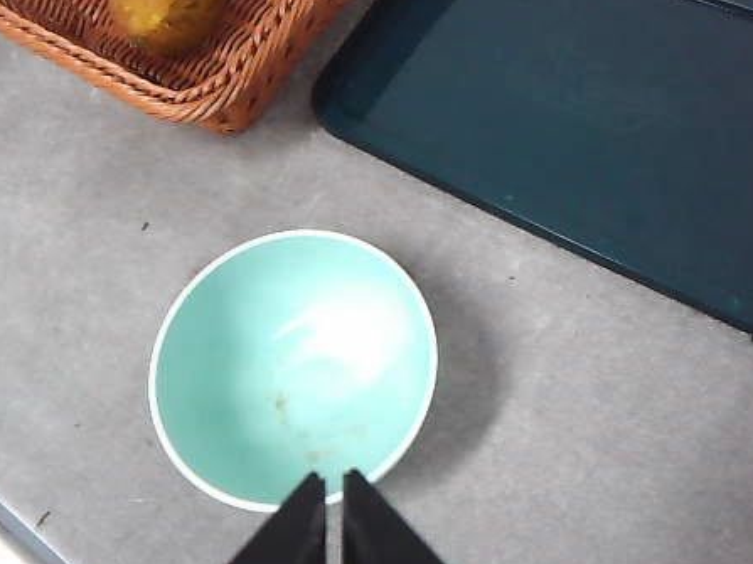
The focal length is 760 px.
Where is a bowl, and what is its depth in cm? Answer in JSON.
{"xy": [292, 371], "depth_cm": 36.2}
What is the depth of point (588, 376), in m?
0.332
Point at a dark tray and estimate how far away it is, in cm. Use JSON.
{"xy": [644, 113], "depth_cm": 36.9}
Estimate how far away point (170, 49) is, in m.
0.424
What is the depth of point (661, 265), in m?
0.338
